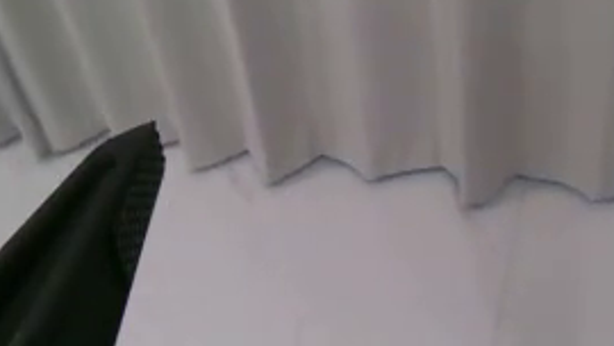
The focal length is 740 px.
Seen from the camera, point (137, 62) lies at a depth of 1.49 m.
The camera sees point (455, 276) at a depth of 1.25 m.
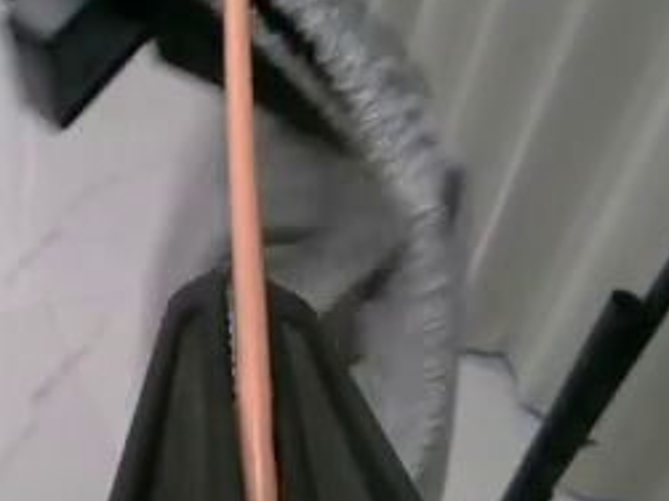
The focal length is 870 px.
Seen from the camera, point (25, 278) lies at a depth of 1.71 m.
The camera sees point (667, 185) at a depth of 1.44 m.
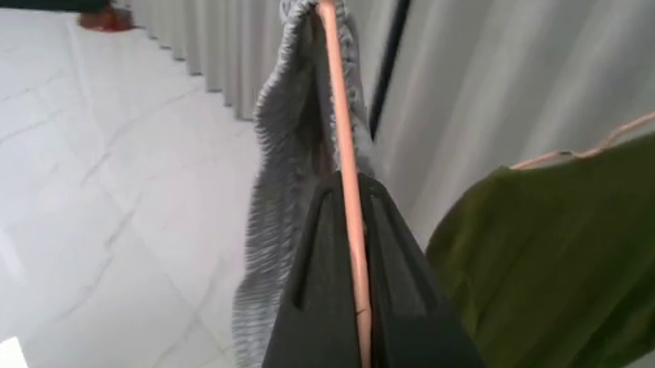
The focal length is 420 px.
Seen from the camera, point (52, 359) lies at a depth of 1.07 m.
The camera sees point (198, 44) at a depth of 2.17 m.
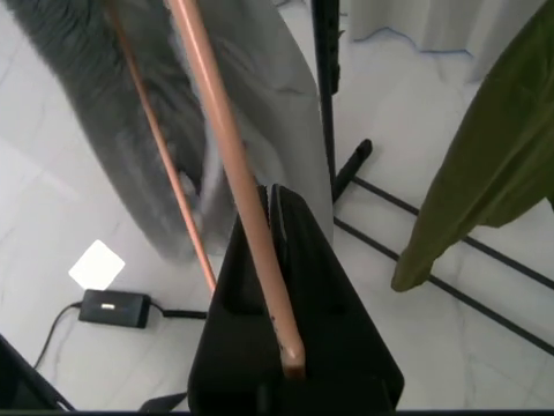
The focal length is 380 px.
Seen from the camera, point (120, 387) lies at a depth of 1.01 m.
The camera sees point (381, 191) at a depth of 1.14 m.
